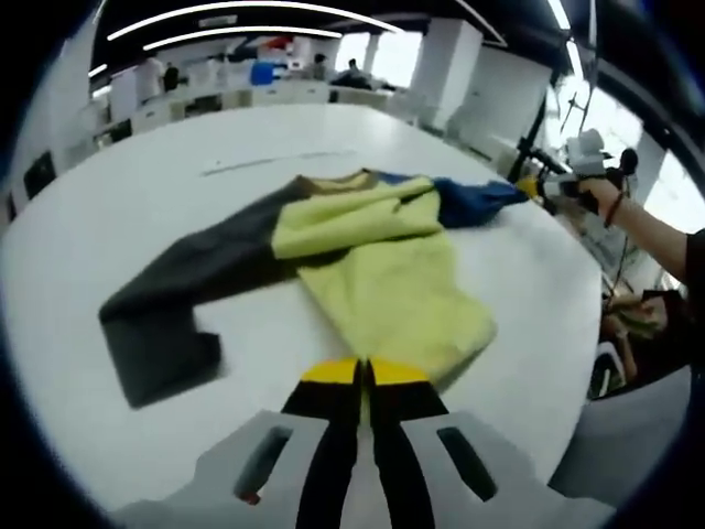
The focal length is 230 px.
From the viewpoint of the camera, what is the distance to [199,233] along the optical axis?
203 mm

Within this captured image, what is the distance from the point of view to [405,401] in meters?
0.072

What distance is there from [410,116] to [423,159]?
2.259 meters

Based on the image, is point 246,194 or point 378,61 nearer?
point 246,194

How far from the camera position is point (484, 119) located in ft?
11.004

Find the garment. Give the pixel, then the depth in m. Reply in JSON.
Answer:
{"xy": [375, 270], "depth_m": 0.181}

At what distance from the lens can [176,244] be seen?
0.579ft

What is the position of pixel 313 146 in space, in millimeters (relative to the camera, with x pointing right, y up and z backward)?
(-97, 232, -433)

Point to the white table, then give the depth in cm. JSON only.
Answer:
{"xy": [165, 187], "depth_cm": 25.8}

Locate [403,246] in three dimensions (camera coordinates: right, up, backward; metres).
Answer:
(0.038, 0.012, -0.208)

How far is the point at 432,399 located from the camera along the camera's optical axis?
0.071 metres

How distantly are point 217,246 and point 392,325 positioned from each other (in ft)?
0.570

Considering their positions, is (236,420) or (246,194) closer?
(236,420)

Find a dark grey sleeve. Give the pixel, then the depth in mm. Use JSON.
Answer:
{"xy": [182, 291], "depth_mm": 148}

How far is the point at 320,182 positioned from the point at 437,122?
13.186ft

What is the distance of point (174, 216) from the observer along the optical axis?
0.220 m

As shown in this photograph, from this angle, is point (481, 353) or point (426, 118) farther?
point (426, 118)

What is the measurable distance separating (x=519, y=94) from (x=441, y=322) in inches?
185.49

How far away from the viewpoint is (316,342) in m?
0.160

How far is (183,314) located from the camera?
14.2 centimetres

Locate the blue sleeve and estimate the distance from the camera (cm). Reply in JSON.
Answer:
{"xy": [474, 201], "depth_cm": 31.1}
